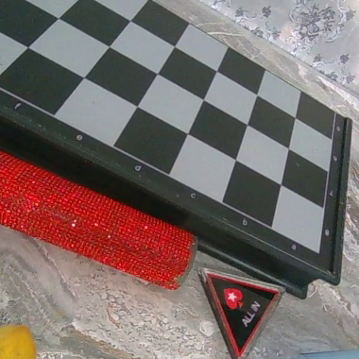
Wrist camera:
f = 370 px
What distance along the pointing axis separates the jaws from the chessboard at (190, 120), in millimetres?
203 millimetres.
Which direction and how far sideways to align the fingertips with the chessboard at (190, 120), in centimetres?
Left 2.0 centimetres.
